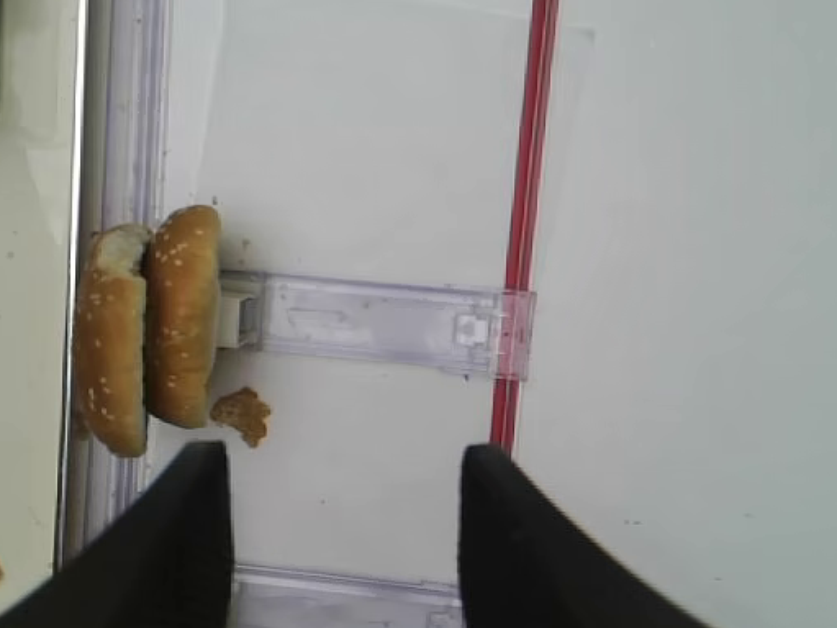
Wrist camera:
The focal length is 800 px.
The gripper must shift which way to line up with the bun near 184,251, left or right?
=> Should be left.
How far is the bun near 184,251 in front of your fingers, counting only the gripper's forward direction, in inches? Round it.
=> It's 6 in.
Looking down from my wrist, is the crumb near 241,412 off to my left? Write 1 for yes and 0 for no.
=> 1
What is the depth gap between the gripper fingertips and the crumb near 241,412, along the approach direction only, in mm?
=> About 208 mm along the axis.
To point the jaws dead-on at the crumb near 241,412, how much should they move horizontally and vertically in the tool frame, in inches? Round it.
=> It's 2 in to the left and 4 in down.
